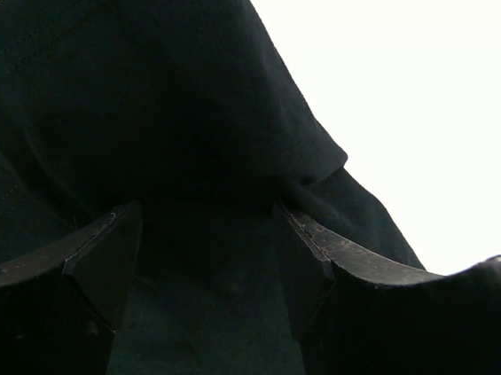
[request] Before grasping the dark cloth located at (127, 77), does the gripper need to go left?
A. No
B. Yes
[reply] B. Yes
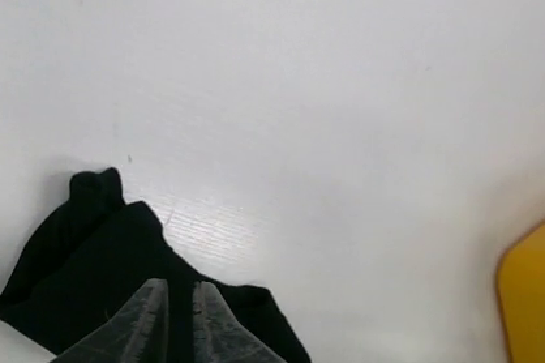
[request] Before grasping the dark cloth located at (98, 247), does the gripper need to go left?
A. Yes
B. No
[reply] A. Yes
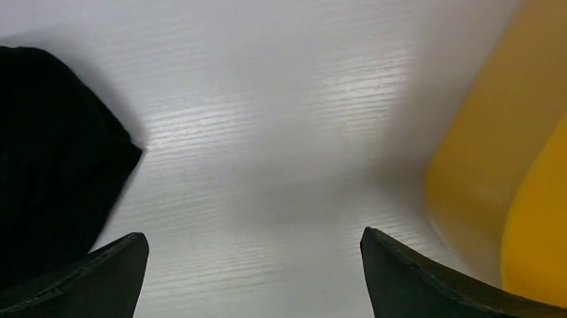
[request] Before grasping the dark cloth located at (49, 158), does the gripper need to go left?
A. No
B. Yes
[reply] B. Yes
